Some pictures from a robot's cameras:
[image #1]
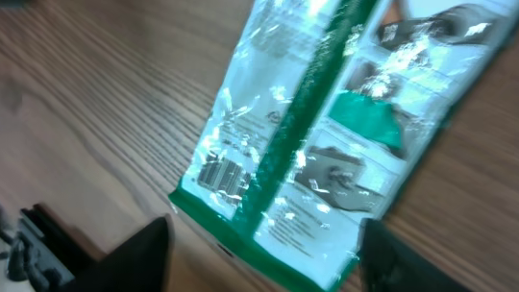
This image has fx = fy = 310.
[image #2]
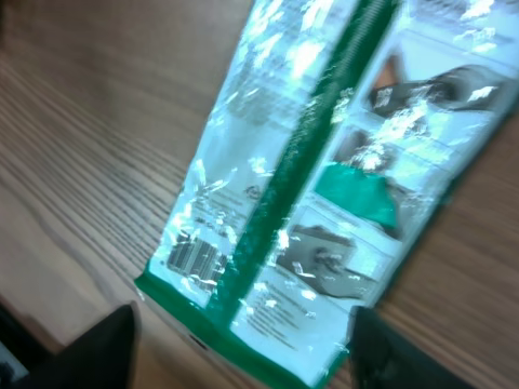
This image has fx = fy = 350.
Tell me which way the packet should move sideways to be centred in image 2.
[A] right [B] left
B
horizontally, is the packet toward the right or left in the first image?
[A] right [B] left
A
